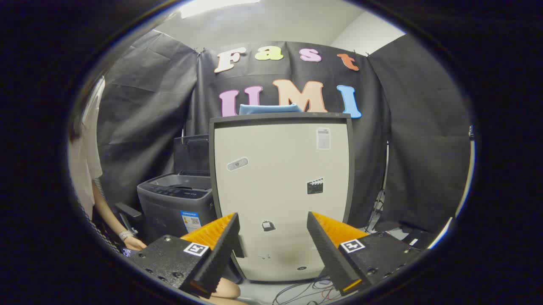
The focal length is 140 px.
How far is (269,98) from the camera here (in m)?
0.795

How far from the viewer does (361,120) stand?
2.590 feet

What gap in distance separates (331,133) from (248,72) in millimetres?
845

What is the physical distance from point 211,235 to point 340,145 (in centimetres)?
33.1

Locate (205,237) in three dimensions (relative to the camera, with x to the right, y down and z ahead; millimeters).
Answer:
(-57, 75, 86)

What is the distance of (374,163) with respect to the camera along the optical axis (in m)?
0.806

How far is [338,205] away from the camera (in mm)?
320

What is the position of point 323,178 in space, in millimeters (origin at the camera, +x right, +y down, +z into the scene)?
(117, 58, 317)

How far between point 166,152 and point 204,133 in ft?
0.977

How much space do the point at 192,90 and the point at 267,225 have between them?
109.1 cm

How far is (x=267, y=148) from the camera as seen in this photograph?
31.2 centimetres

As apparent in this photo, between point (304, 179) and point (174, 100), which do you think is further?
point (174, 100)

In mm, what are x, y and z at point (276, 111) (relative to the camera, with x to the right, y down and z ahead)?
(5, -134, 329)

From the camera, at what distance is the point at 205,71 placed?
78.5 cm

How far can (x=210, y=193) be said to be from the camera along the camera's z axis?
386 mm

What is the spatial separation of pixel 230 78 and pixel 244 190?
90.5cm

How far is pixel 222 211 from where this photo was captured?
0.315 meters

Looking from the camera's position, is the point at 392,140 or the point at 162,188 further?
the point at 392,140

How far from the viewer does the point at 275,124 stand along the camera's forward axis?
0.310m

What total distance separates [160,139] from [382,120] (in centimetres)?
151.5

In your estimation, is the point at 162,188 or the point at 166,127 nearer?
the point at 162,188
